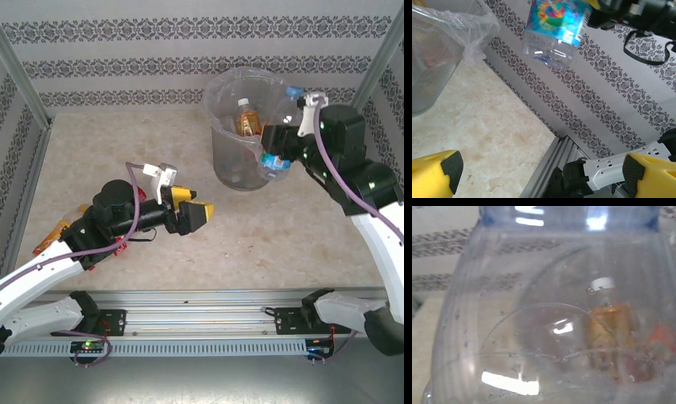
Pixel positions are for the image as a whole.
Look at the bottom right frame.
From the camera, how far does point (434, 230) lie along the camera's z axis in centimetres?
70.1

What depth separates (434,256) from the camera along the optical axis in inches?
30.52

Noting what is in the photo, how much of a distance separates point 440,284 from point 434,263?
8.9cm

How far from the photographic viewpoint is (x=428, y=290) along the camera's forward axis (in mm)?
909

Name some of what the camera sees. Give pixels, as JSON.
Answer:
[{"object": "bottle", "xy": [568, 334]}]

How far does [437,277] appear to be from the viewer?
840mm

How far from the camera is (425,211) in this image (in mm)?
665

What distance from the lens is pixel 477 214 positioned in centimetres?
62.8

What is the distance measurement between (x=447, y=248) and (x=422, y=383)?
0.369 m

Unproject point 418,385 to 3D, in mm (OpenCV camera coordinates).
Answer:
(-329, 211, 678)

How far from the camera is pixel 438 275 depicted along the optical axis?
0.832m

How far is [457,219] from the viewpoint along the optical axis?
0.654 m

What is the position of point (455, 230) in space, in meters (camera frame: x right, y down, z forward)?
(-0.220, -0.186, 0.680)
